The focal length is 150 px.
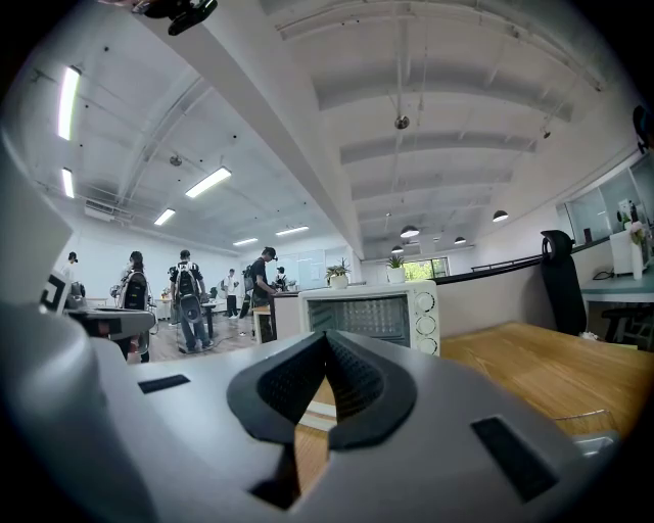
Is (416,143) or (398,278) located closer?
(398,278)

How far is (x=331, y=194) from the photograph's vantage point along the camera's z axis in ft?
6.79

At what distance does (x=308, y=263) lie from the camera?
5.42m

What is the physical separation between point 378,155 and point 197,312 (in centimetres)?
447.4

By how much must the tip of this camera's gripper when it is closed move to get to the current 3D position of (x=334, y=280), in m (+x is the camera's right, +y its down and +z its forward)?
(0.029, 0.022, 0.386)

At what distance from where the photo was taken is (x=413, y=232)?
12.347 ft

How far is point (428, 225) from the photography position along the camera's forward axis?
17.717 ft

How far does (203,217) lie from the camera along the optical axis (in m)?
4.27

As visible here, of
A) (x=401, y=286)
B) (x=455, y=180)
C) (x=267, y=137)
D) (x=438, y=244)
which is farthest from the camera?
(x=438, y=244)

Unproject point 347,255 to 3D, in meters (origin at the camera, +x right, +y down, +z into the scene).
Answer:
(0.675, -0.045, 5.111)

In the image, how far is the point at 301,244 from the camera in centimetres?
563.1

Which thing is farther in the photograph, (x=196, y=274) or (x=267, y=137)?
(x=196, y=274)

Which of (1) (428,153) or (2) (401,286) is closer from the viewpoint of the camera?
(2) (401,286)

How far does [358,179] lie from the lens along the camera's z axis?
354.6cm

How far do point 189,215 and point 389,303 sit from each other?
6004 millimetres

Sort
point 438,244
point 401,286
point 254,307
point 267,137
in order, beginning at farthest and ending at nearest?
point 438,244 → point 254,307 → point 267,137 → point 401,286

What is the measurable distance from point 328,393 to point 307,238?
5477 mm

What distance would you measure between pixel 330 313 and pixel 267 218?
5183 mm

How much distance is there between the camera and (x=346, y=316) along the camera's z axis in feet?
2.14

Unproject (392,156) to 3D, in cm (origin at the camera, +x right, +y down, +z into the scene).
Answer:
(140.3, -216.7, 283.9)

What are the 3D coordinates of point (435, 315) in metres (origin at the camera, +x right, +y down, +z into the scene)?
(0.278, 0.149, 0.336)

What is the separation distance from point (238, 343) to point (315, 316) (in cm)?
258.4

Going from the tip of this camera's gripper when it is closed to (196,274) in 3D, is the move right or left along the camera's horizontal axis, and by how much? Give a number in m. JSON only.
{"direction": "left", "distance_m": 2.330}

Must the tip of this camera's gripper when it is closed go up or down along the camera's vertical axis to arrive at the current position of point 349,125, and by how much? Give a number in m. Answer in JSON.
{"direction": "up", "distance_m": 2.370}

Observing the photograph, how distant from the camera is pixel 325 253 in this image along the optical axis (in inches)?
210.14

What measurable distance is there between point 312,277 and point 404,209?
12.874 feet

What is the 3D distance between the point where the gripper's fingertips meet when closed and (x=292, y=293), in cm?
74.0
